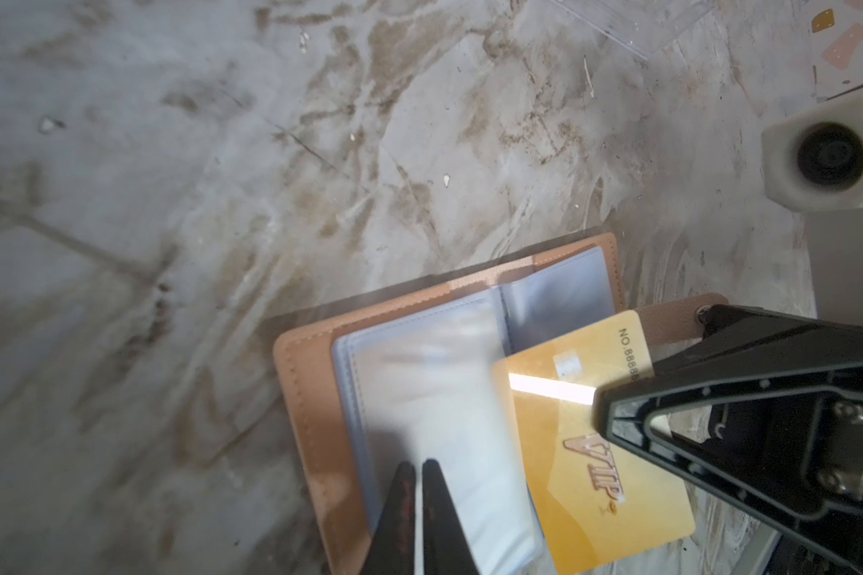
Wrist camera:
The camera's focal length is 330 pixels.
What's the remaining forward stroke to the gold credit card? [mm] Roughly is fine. about 13 mm
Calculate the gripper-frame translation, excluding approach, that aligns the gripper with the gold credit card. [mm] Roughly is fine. right by 71 mm, down by 33 mm
